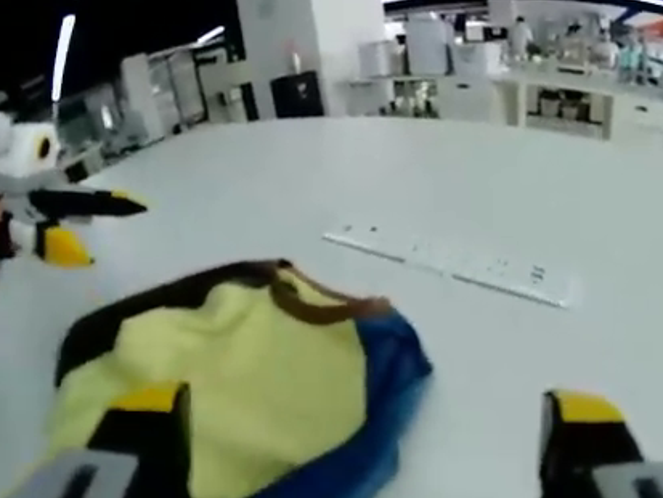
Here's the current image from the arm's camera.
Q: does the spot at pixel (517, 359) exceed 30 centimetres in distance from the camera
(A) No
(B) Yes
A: (A)
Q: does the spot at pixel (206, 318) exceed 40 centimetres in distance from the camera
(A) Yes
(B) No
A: (B)
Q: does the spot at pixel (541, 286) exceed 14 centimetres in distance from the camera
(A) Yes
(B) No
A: (A)
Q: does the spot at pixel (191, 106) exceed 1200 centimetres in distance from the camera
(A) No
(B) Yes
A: (A)
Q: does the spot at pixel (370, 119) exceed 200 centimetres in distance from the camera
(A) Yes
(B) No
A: (B)
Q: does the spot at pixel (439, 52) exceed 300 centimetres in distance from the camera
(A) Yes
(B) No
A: (B)
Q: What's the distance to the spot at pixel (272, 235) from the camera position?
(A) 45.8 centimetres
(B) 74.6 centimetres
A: (A)
